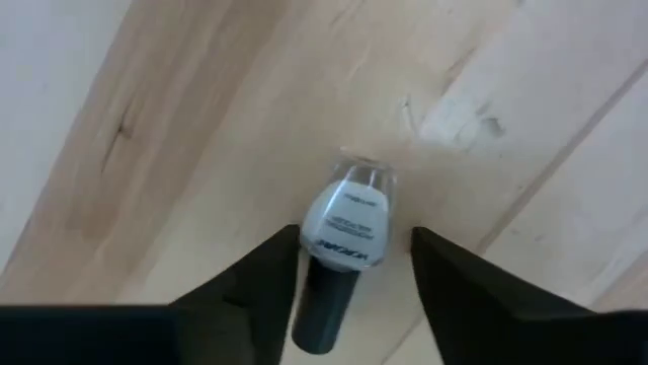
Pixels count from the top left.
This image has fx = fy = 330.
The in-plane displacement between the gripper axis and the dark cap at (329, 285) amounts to 0.9 centimetres left and 0.8 centimetres down.
